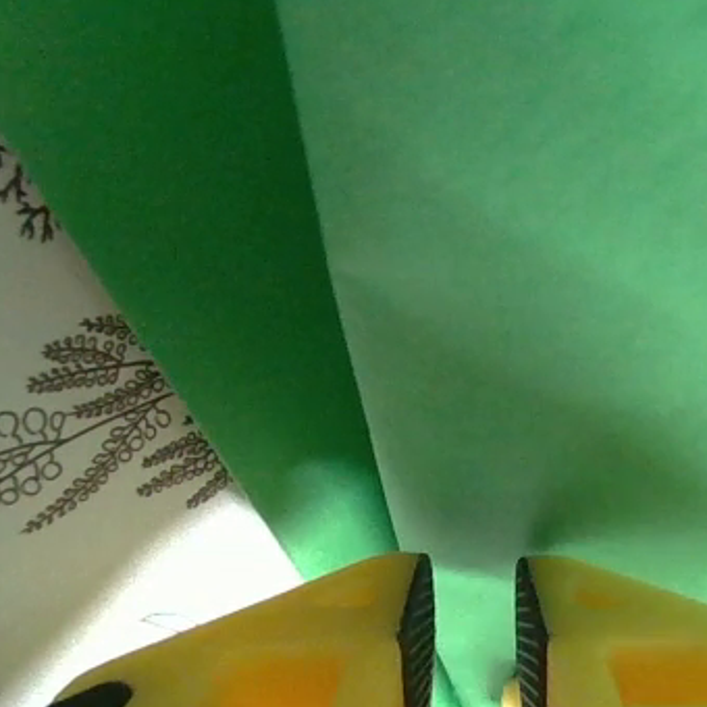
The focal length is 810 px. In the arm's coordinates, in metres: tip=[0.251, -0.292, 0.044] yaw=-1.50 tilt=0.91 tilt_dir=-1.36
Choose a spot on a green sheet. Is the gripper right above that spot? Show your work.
Green sheet: at (672, 281)
Going straight down, the gripper lands at: (474, 590)
Offset right in the image ≈ 0.004 m
Offset up in the image ≈ 0.041 m
Image right, in the arm's axes = (cos(yaw), sin(yaw)) = (cos(-1.50), sin(-1.50)) = (0.071, -0.997)
Image up, in the arm's axes = (-sin(yaw), cos(yaw)) = (0.997, 0.071)
Move = offset right * image right + offset up * image up = 0.004 * (0.071, -0.997) + 0.041 * (0.997, 0.071) = (0.041, -0.001) m
Target = tip + move = (0.251, -0.292) + (0.041, -0.001) = (0.292, -0.293) m
Distance to move = sqrt(0.041^2 + (-0.001)^2) = 0.041 m
Lined up (within 0.02 m)? 0.041 >= 0.02, so no
